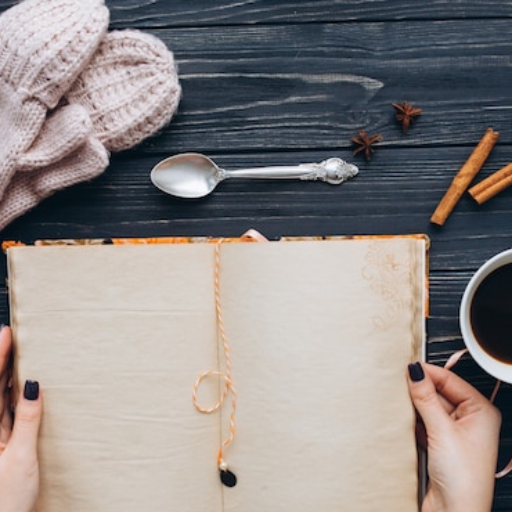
[request] The knitted mitten at column 104, row 116 is how far from the camera?
[reply] 60.9 cm
[request] Can you tell if the spot at column 33, row 424 is more than 20 cm away from the camera?
[reply] Yes
[request] How far back from the lens is the spot at column 345, row 24?
[reply] 62.6 cm
[request] Looking at this photo, what's the depth of the open notebook at column 227, row 357?
[reply] 56.6 cm
[request] In this photo, does the silver spoon at column 209, row 175 lie less than 37 cm from the point the shot was taken from?
[reply] No
[request] How far is the spot at column 97, row 151 from where the picture was taken?
[reply] 60.1 cm
